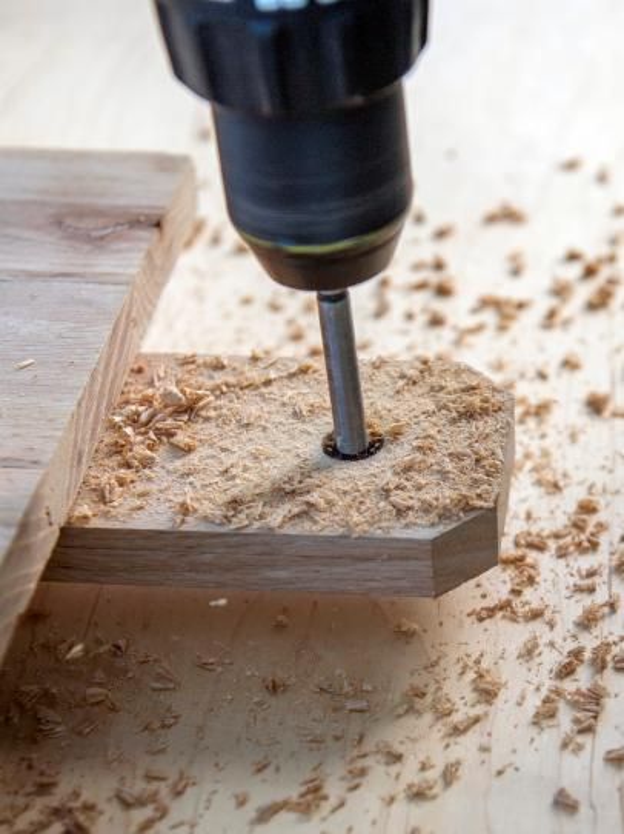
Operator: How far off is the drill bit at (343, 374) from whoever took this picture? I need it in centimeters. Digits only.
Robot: 62.7
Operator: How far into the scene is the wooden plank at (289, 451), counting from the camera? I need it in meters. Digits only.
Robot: 0.649
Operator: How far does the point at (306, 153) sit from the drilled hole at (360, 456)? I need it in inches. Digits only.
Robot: 4.2
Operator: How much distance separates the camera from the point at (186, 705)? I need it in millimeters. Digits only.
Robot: 631
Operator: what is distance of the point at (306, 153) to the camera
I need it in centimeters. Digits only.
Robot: 56.5
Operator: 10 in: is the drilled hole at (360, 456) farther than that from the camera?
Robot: Yes.
